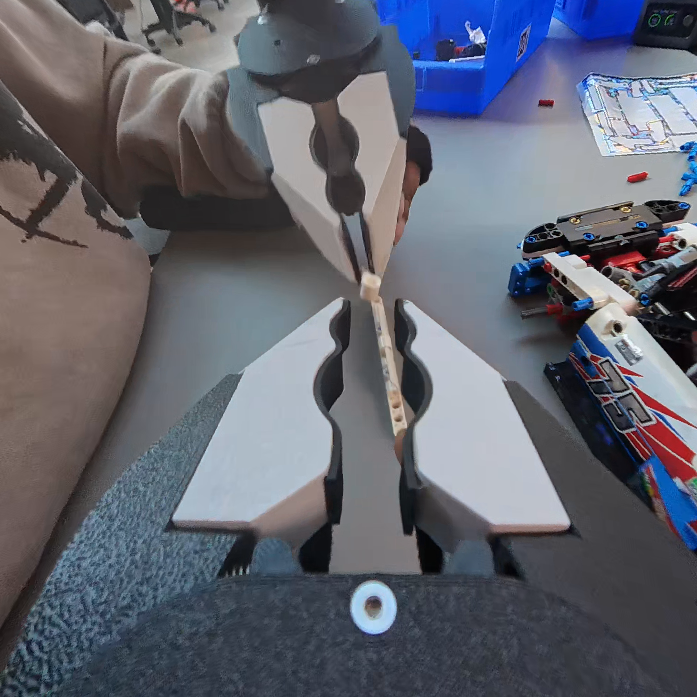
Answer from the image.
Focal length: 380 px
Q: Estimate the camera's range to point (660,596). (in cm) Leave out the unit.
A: 5.2
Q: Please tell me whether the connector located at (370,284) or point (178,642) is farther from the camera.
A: connector located at (370,284)
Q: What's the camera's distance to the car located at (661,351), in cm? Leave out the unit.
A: 15.0
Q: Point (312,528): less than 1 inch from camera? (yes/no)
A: No
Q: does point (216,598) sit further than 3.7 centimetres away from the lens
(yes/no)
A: Yes
